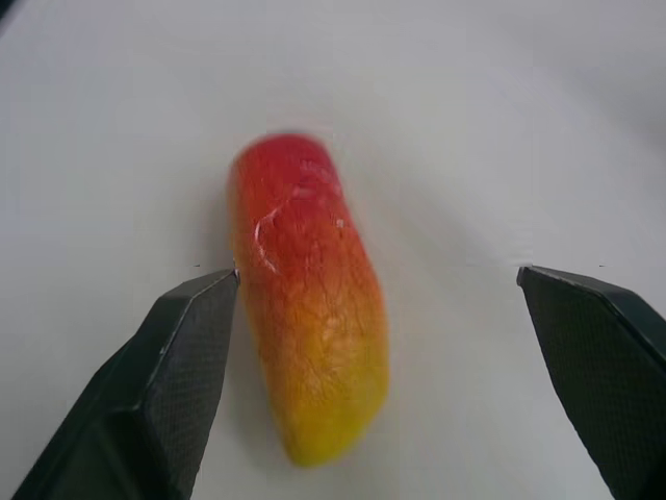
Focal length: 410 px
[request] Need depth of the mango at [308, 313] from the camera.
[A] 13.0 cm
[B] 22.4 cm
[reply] A
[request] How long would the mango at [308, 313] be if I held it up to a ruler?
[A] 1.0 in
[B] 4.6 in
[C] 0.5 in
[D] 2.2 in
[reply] B
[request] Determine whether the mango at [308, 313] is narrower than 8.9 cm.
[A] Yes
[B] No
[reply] A
